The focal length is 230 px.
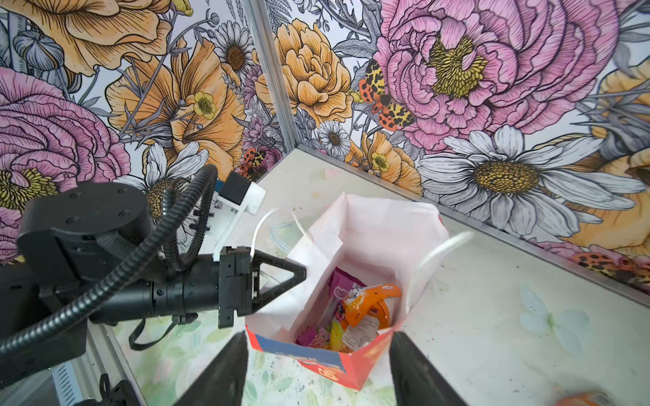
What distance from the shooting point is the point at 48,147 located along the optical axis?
0.409 metres

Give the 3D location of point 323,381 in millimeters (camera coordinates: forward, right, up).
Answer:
(423, 10, -290)

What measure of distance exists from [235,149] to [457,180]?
0.621 metres

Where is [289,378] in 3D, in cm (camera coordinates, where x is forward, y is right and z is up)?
(43.5, -5.6, -29.2)

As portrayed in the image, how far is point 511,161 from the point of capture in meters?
0.431

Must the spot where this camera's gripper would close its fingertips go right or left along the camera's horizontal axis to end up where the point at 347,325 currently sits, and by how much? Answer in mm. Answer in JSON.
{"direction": "right", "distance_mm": 45}

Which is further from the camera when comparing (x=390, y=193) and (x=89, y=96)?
(x=390, y=193)

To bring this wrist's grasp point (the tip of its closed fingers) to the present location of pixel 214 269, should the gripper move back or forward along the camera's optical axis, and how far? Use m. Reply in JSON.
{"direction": "forward", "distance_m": 0.139}

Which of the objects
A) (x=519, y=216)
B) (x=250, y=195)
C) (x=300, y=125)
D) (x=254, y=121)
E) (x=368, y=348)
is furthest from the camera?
(x=300, y=125)

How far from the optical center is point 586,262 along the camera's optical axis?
0.467 metres

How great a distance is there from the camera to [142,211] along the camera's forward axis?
17.5cm

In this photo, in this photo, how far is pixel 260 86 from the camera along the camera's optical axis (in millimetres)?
681

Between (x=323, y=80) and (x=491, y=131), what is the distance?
1.326 ft

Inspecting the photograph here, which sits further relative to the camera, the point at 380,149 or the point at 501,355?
the point at 380,149

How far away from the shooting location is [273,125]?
0.783m

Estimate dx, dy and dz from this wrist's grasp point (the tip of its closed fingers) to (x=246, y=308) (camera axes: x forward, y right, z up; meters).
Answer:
(0.140, -0.073, -0.039)

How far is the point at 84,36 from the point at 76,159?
0.671ft

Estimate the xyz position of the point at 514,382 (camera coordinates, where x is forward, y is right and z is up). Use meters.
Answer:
(0.380, 0.331, -0.262)

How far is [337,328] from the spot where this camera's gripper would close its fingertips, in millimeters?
289

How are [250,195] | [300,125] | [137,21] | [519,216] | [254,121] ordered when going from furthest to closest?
[300,125], [254,121], [519,216], [137,21], [250,195]

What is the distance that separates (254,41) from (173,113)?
283 millimetres

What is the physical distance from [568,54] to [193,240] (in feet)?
1.719

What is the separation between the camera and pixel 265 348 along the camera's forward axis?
246 mm

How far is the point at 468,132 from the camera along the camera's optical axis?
0.448 m

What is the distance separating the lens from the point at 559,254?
49.1cm

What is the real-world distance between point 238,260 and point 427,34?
459 mm

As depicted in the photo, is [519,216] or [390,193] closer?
[519,216]
